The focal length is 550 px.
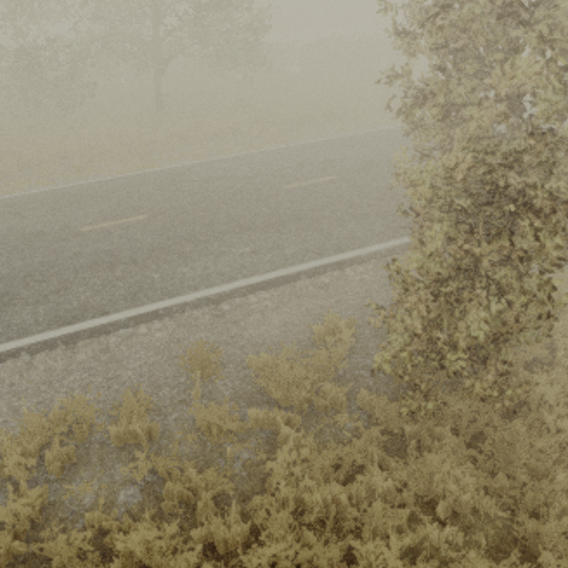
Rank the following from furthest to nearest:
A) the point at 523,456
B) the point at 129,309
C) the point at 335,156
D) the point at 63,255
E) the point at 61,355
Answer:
the point at 335,156
the point at 63,255
the point at 129,309
the point at 61,355
the point at 523,456

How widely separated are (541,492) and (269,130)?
15.9 meters

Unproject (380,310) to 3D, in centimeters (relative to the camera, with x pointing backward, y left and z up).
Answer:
(-729, -119, -34)

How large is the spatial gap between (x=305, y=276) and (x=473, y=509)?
5.06 meters

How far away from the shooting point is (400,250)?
36.5 ft

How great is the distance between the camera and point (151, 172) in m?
15.4

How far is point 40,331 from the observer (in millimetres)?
8462

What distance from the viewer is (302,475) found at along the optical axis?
21.4ft

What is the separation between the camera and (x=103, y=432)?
6826 millimetres

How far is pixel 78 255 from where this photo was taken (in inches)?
417

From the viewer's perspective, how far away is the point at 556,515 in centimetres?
598

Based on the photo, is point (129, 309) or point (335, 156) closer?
point (129, 309)

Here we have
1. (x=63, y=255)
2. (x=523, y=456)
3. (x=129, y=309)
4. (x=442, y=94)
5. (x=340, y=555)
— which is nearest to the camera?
(x=340, y=555)

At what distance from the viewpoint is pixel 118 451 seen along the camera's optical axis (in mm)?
6561

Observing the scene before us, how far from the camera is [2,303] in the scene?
9068mm

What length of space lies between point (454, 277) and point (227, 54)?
1835 centimetres

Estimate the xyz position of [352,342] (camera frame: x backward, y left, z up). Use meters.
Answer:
(-8.58, -0.99, -0.88)

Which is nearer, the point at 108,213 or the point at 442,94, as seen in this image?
the point at 442,94

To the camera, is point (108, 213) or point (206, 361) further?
point (108, 213)

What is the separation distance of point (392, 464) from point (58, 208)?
9980mm

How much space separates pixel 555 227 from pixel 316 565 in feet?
12.4

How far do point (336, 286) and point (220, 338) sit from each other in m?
2.51

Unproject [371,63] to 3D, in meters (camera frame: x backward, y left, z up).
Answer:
(-29.92, -4.44, 11.64)
